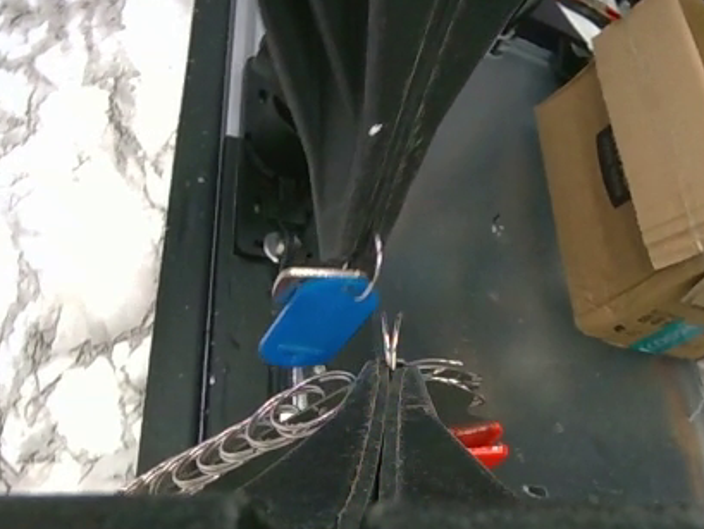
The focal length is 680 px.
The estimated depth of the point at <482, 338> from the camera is 56.5 cm.
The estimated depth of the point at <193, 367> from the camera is 45.0 cm.
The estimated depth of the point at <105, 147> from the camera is 49.8 cm.
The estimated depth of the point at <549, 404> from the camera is 56.3 cm.
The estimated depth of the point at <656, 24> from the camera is 58.9 cm.
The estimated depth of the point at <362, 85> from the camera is 16.1 cm.
